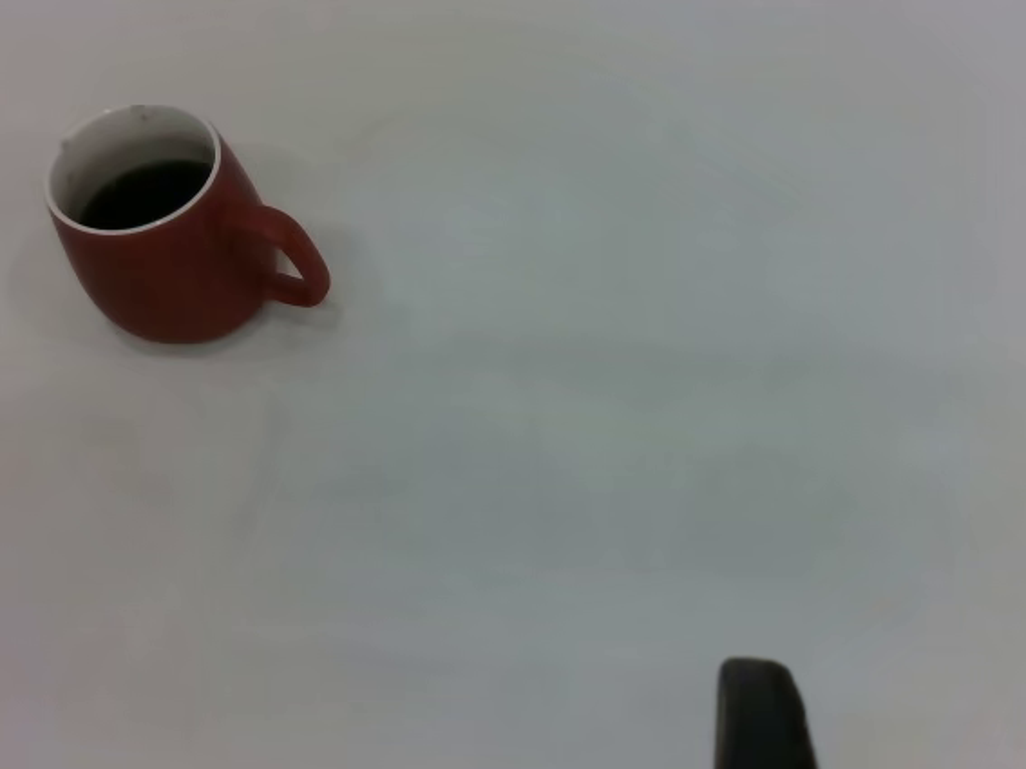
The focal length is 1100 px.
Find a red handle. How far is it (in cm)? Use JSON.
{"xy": [266, 223], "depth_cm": 51.6}
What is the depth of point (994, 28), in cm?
68.2
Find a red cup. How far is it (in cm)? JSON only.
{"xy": [183, 277], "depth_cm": 52.1}
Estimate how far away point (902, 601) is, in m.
0.51
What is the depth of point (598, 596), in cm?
50.6
